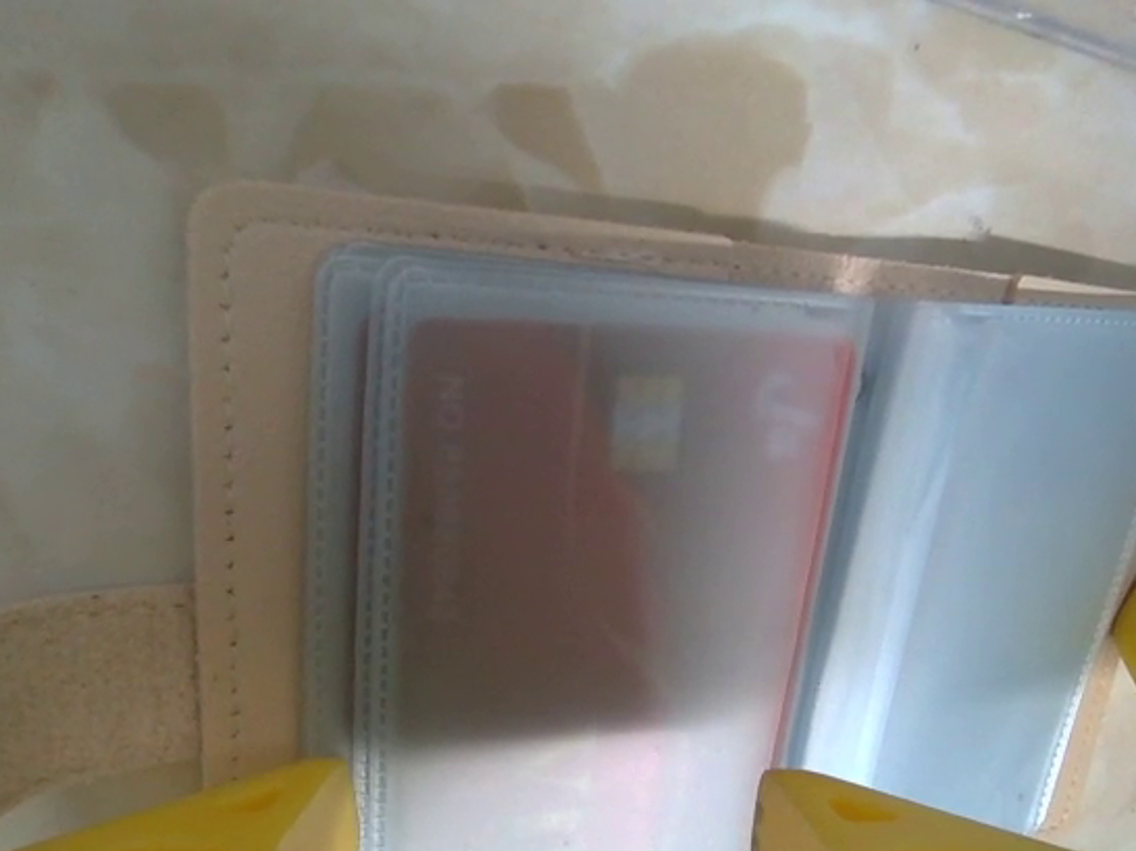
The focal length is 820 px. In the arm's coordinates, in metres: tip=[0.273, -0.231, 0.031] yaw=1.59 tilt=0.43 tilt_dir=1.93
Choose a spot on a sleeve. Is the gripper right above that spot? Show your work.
Sleeve: at (383, 687)
Going straight down, the gripper lands at: (523, 755)
Offset right in the picture ≈ -0.017 m
Offset up in the picture ≈ 0.012 m
Picture right, in the arm's axes = (cos(yaw), sin(yaw)) = (cos(1.59), sin(1.59)) = (-0.019, 1.000)
Picture up, in the arm's axes = (-sin(yaw), cos(yaw)) = (-1.000, -0.019)
Move = offset right · picture right + offset up · picture up = -0.017 · (-0.019, 1.000) + 0.012 · (-1.000, -0.019) = (-0.012, -0.017) m
New position = tip + move = (0.273, -0.231) + (-0.012, -0.017) = (0.261, -0.248) m
Distance to move = √((-0.012)² + (-0.017)²) = 0.021 m
Lined up (within 0.02 m)? 0.021 ≥ 0.02, so no
